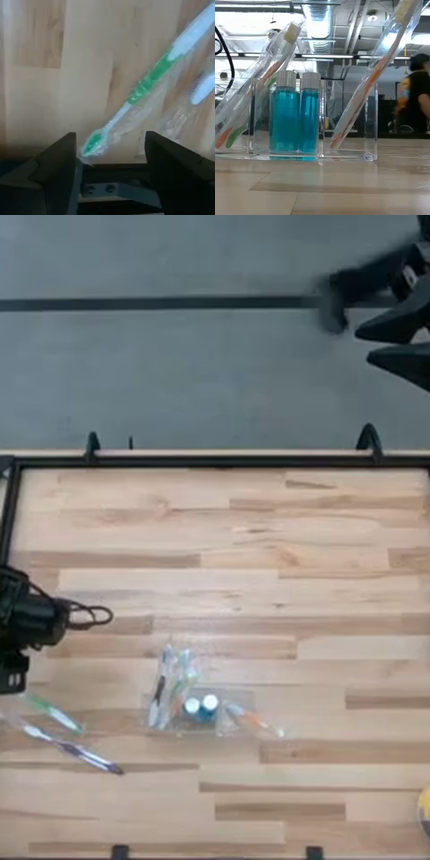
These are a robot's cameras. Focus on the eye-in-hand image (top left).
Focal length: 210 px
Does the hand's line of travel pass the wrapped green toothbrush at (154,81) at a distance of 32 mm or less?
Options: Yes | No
No
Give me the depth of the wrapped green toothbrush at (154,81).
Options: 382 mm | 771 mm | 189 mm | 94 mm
189 mm
